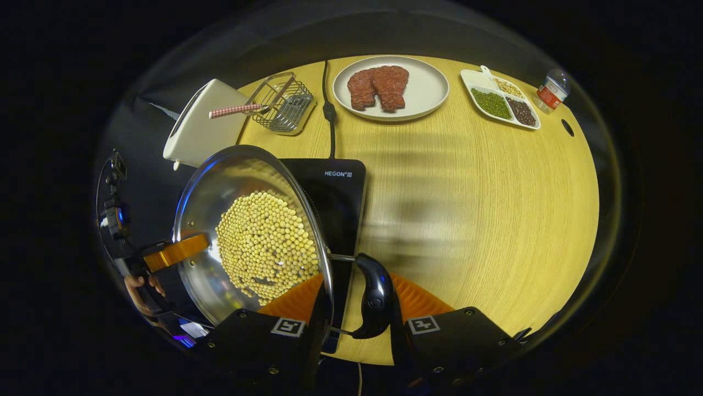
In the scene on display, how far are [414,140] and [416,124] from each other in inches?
1.27

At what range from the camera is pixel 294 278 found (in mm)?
167

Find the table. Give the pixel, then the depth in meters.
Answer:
(466, 208), 0.196 meters

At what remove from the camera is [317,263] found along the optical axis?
0.534 ft

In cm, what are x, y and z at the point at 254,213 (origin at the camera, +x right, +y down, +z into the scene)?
(-12.0, 1.5, 19.0)

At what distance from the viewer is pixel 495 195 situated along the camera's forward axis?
0.607 ft

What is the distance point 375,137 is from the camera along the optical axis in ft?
0.78

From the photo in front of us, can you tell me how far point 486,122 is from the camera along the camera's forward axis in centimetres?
19.5

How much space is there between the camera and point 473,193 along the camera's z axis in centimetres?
19.6

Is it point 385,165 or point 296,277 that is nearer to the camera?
point 296,277

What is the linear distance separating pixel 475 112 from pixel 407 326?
32.7 cm

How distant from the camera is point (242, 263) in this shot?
18.8 centimetres

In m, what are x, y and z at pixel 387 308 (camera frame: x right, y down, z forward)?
(0.020, 0.069, 0.083)

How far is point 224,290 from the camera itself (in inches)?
7.10

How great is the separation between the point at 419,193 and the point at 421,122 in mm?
123

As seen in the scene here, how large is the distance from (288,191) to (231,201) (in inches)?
4.28

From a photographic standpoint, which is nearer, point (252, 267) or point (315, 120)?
point (252, 267)
